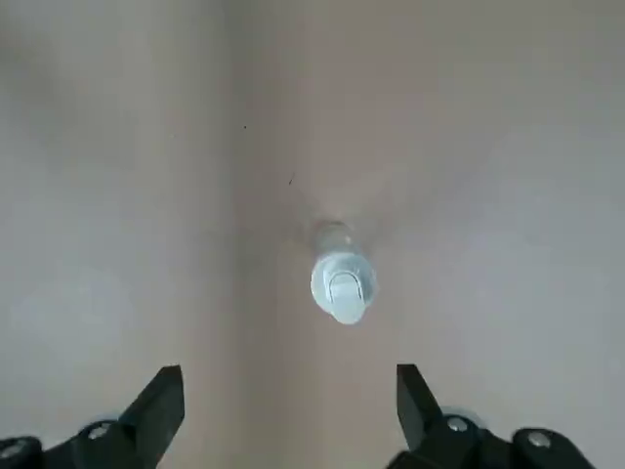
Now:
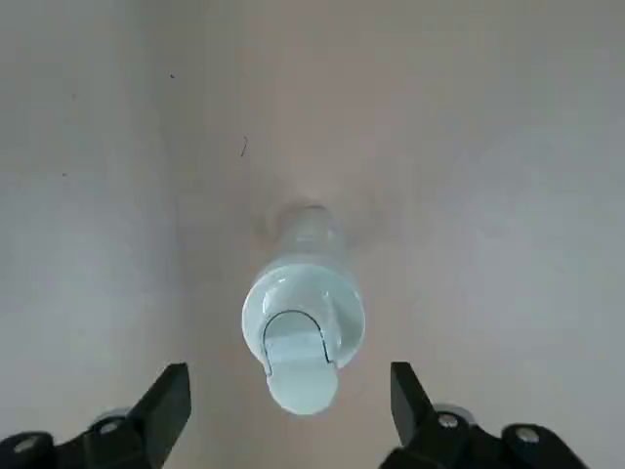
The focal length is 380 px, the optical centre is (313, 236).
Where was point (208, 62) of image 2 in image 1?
[272, 120]
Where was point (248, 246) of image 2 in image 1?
[289, 249]
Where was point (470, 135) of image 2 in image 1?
[448, 180]
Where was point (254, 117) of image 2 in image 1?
[301, 159]
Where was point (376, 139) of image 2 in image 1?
[384, 179]
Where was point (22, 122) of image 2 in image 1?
[139, 153]
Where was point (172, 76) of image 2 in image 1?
[246, 128]
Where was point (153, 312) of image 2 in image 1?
[216, 292]
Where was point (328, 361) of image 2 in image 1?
[360, 297]
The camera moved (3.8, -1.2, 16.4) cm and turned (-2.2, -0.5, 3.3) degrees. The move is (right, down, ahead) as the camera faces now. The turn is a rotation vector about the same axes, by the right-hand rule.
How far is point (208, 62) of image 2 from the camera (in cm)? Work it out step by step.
In image 1: (272, 120)
Lens distortion: small
Without the rotation = (272, 120) rotated by (2.2, 0.5, -3.3) degrees = (268, 106)
Shift in x = 268 - 208 = 60 px
Pixels from centre = 268 - 313 = -45 px
Depth = (focal length · move right - pixels from centre · move ahead) / shift = (380 · 3.8 - (-45) · 16.4) / 60 = (1444 - (-738)) / 60 = 2182 / 60 = 36.4 cm
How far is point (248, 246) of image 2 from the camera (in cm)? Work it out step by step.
In image 1: (289, 249)
Lens distortion: small
Without the rotation = (289, 249) rotated by (2.2, 0.5, -3.3) degrees = (293, 236)
Shift in x = 293 - 248 = 45 px
Pixels from centre = 293 - 313 = -20 px
Depth = (focal length · move right - pixels from centre · move ahead) / shift = (380 · 3.8 - (-20) · 16.4) / 45 = (1444 - (-328)) / 45 = 1772 / 45 = 39.4 cm
